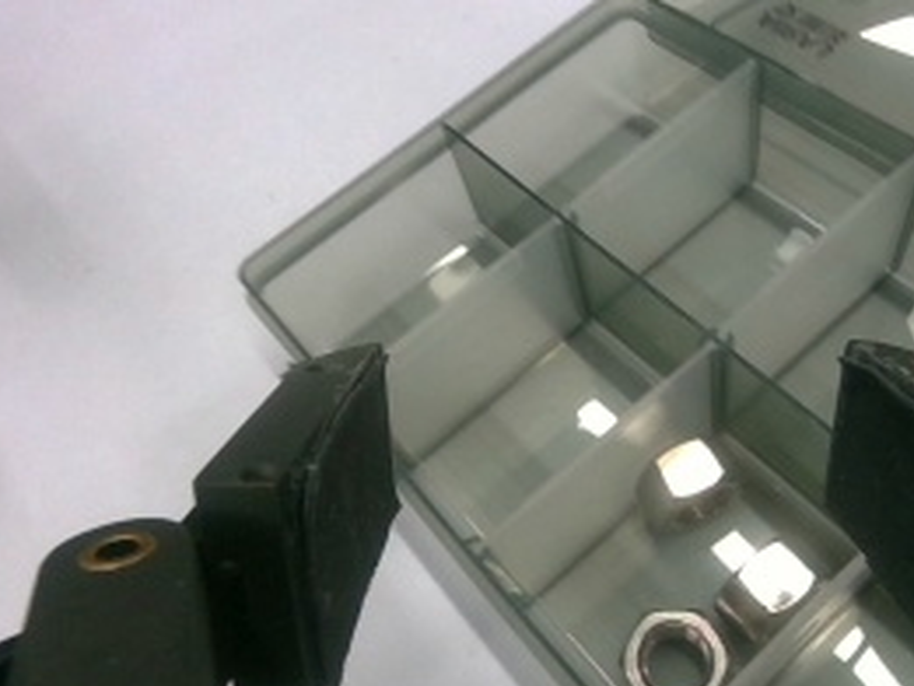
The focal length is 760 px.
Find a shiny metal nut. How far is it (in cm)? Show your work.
Pixel: (688, 628)
Edge pixels: (625, 663), (726, 663)
Apparent size = 726 − 625 = 101 px
True size ≈ 2.1 cm
Distance = focal length × true size / apparent size = 760 × 2.1 / 101 = 15.8 cm
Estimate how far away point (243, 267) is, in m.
0.182
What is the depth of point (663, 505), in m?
0.167
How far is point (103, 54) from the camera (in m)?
0.317
